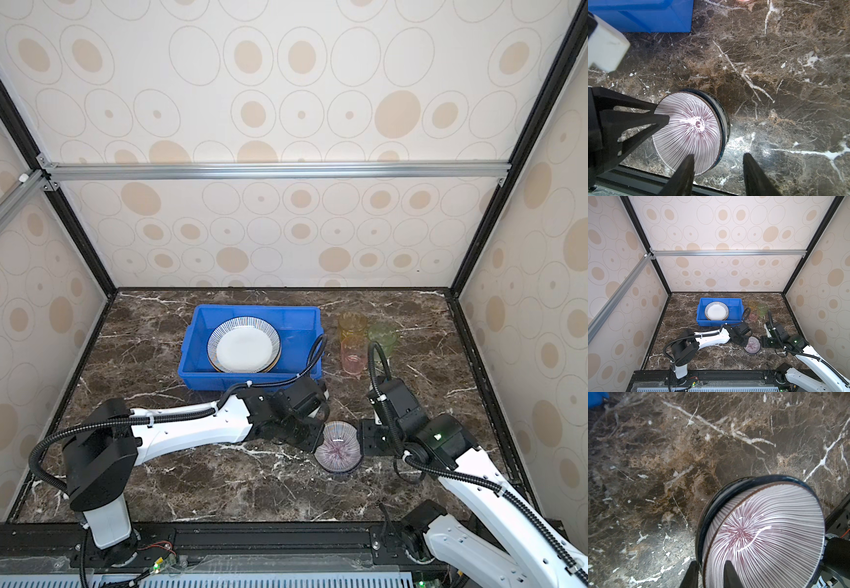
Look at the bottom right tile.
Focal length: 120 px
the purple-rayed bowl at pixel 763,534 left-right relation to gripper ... Right
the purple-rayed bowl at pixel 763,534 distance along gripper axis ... 4.7 centimeters
